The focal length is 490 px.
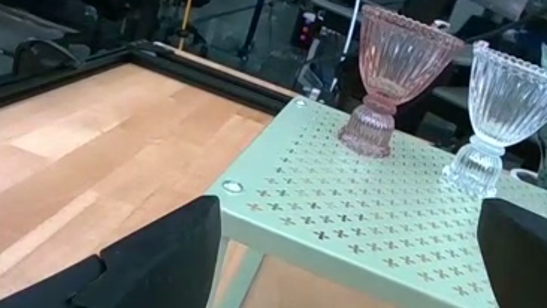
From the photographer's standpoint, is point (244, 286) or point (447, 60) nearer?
point (447, 60)

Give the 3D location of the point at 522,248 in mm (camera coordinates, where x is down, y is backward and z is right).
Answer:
(17, -86, 46)

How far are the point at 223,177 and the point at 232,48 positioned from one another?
9.659 feet

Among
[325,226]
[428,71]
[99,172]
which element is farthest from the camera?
[99,172]

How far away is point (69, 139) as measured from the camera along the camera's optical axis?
50.0 cm

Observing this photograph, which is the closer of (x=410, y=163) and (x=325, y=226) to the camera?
(x=325, y=226)

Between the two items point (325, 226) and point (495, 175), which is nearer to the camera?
point (325, 226)

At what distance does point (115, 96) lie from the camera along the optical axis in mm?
637

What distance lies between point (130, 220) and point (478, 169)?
276 millimetres

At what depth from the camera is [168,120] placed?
24.46 inches

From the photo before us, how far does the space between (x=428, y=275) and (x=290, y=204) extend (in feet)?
0.227

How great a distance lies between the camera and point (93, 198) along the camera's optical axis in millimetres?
423

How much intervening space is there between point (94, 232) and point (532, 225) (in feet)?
1.158

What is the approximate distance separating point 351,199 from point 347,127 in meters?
0.085

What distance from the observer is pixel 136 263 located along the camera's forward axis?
0.241 ft

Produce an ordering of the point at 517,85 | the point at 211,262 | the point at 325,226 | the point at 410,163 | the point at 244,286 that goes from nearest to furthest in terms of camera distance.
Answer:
the point at 211,262 → the point at 325,226 → the point at 517,85 → the point at 410,163 → the point at 244,286

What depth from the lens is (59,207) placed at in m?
0.398

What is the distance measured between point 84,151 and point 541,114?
405mm

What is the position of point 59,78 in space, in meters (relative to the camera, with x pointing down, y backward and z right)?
(-0.094, -0.611, -0.264)

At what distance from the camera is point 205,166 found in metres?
0.542

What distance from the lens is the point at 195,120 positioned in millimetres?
648

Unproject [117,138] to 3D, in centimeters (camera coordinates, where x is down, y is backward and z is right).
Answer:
(-1.8, -53.6, -16.8)

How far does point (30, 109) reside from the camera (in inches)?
20.88
